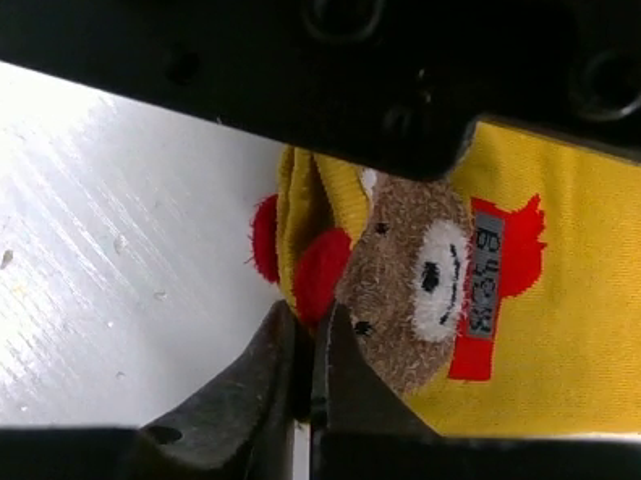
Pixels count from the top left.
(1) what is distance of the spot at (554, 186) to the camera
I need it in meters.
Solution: About 0.155 m.
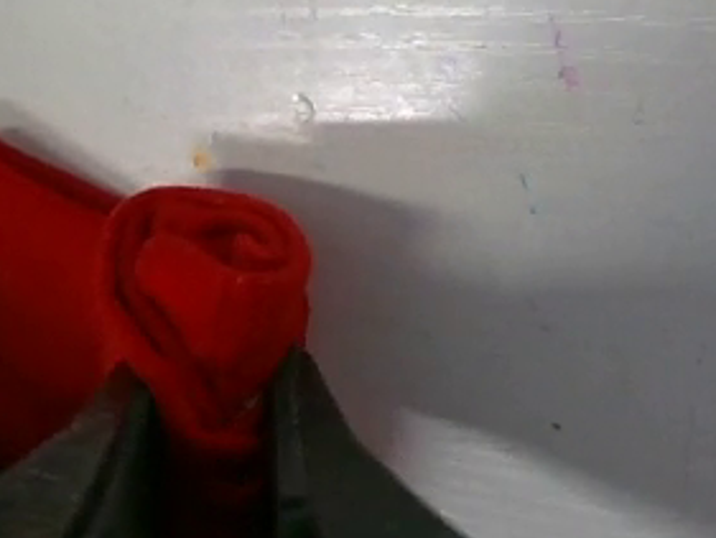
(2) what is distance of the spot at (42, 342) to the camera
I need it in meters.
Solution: About 0.172 m.
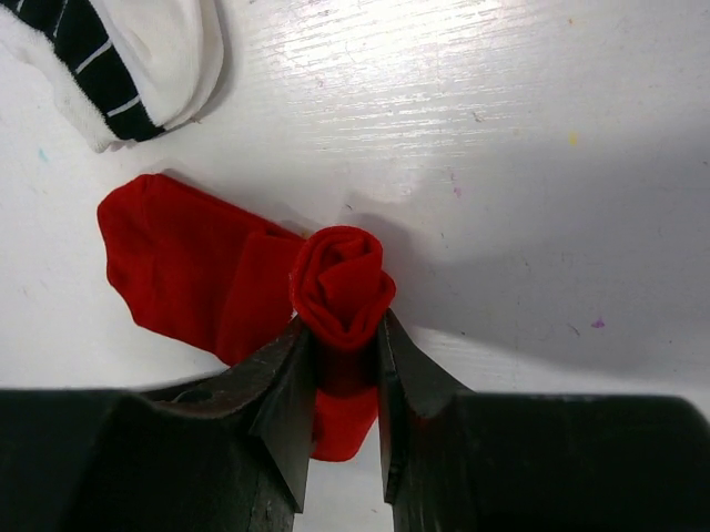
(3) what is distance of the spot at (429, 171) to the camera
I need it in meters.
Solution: About 0.124 m.
